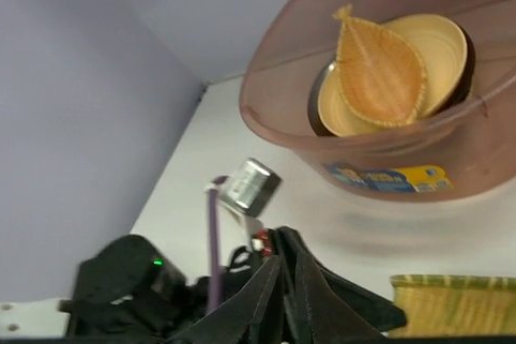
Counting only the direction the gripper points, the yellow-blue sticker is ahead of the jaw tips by 220 mm.
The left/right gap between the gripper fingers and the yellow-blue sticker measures 120 mm to the right.
